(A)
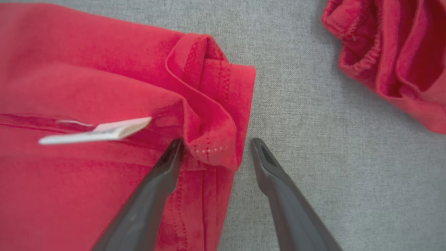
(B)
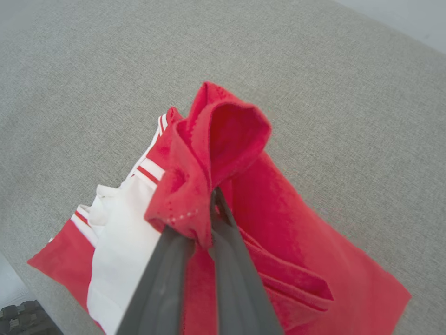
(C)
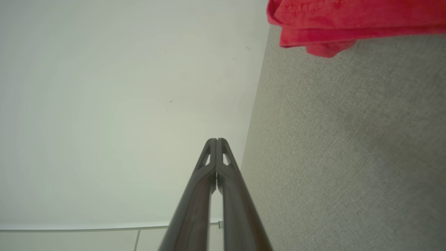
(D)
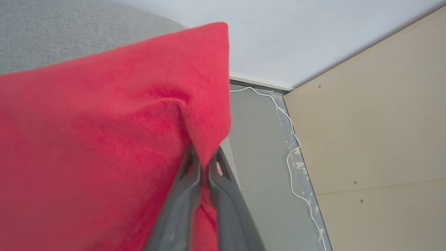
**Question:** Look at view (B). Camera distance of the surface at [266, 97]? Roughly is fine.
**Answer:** 215 mm from the camera.

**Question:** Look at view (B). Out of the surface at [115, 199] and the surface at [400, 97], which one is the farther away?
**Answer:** I'd go with the surface at [400, 97].

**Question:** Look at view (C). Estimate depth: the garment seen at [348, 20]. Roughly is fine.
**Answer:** 77 mm, roughly.

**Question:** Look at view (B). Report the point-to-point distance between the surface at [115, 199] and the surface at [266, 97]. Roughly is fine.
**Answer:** It comes to 156 mm.

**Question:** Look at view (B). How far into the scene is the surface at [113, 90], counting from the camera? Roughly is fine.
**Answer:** 222 mm or so.

